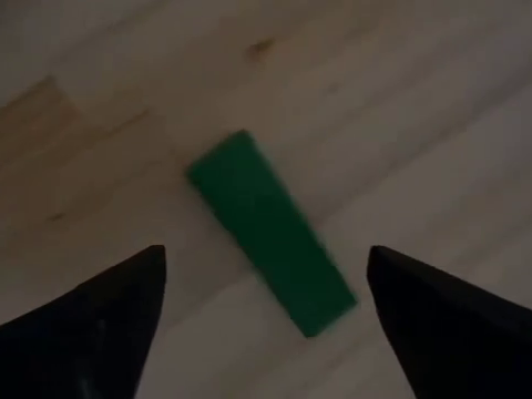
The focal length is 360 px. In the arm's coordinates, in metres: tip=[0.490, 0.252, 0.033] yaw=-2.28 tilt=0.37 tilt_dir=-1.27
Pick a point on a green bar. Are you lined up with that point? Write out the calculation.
Green bar: at (268, 249)
Where the gripper would land: (257, 253)
Offset right in the picture ≈ 0.004 m
Offset up in the picture ≈ 0.001 m
Picture right, in the arm's axes = (cos(yaw), sin(yaw)) = (cos(-2.28), sin(-2.28)) = (-0.651, -0.759)
Picture up, in the arm's axes = (-sin(yaw), cos(yaw)) = (0.759, -0.651)
Move = offset right × picture right + offset up × picture up = 0.004 × (-0.651, -0.759) + 0.001 × (0.759, -0.651) = (-0.002, -0.004) m
Target = tip + move = (0.490, 0.252) + (-0.002, -0.004) = (0.488, 0.248) m
Distance to move = √((-0.002)² + (-0.004)²) = 0.004 m
Lined up (within 0.02 m)? 0.004 < 0.02, so yes
